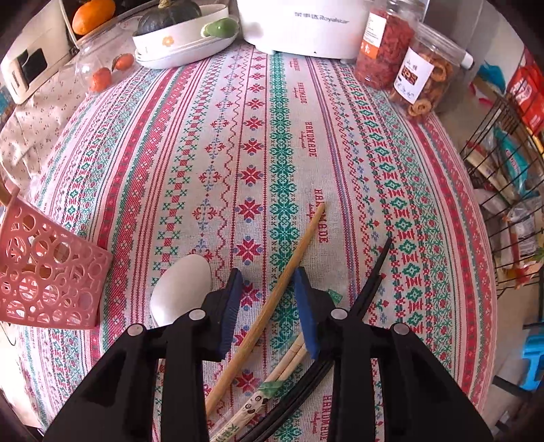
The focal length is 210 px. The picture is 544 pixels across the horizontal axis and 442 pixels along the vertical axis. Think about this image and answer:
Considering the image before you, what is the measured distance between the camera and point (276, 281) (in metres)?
0.124

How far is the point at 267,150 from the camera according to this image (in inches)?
6.30

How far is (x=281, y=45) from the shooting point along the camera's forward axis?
200 mm

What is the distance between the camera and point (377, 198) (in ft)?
0.472

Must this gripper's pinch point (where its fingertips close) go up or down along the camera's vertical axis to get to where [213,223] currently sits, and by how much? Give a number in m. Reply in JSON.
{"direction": "up", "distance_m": 0.038}

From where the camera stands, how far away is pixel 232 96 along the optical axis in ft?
0.616

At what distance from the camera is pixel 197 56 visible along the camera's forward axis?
8.23 inches

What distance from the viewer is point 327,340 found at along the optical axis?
0.067 m

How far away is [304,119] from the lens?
0.173m

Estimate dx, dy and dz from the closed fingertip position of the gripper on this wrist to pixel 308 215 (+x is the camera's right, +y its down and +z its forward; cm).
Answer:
(2.6, -4.3, 1.0)

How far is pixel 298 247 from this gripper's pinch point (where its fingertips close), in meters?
0.029

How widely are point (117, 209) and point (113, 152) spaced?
7.5 cm

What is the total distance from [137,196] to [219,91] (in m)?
0.142

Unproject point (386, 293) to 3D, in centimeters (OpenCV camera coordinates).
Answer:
(7.9, 4.6, 11.9)

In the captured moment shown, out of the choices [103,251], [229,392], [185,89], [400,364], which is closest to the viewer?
[400,364]

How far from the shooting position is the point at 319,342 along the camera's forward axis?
66mm

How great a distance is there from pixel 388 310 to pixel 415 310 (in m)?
0.024

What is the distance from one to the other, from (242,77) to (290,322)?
0.827 feet

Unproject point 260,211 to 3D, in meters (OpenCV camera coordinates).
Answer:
(-0.005, -0.009, 0.141)

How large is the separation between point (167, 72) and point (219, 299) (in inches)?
12.26

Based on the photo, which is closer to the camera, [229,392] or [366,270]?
[229,392]

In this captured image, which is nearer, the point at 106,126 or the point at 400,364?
the point at 400,364

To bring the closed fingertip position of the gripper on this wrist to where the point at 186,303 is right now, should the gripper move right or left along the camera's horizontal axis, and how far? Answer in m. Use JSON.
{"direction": "left", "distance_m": 0.048}

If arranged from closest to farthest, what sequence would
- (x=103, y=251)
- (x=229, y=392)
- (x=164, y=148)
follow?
(x=229, y=392) < (x=103, y=251) < (x=164, y=148)

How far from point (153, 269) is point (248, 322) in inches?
2.91

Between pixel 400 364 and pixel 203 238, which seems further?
pixel 203 238

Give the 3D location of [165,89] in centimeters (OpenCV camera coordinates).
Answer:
(-12.9, -17.1, 20.0)
